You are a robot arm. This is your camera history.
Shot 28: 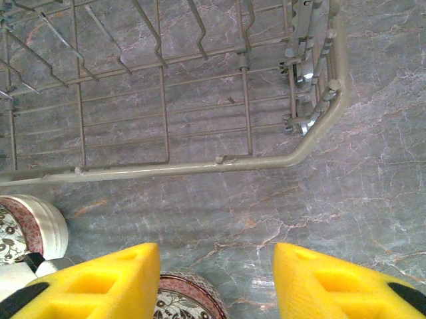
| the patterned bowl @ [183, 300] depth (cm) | 21 |
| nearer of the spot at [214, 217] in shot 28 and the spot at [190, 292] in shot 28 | spot at [190, 292] in shot 28 |
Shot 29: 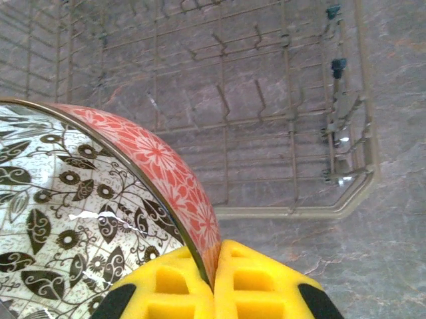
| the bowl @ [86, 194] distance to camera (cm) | 13 |
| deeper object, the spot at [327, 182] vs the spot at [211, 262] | spot at [327, 182] |
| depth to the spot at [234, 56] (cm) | 40 |
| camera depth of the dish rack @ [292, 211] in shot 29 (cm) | 20 |
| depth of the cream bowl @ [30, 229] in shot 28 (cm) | 27 |
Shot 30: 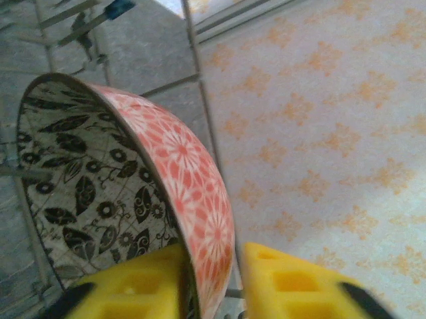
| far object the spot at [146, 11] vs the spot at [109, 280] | spot at [146, 11] |
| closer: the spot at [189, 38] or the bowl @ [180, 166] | bowl @ [180, 166] |
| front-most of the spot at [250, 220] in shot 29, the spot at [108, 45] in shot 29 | spot at [250, 220] in shot 29 |
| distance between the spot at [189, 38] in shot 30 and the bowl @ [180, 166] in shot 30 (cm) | 50 |
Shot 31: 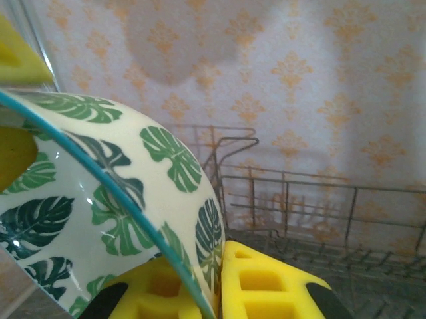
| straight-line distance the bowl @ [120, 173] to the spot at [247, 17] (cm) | 39 |
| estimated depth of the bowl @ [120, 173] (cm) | 5 |
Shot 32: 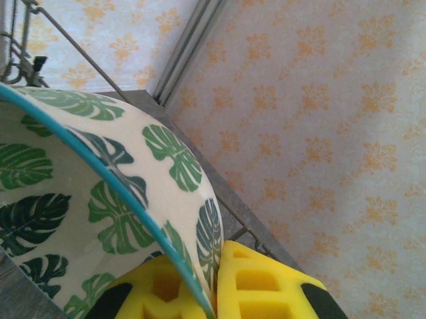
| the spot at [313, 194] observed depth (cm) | 50 |
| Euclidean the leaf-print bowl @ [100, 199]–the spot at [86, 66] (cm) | 39 |
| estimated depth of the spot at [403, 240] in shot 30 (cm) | 41 |
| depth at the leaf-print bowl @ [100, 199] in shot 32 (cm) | 12 |
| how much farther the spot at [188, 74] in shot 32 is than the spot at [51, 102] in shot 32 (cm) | 53 |
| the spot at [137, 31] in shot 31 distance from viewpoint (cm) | 45 |
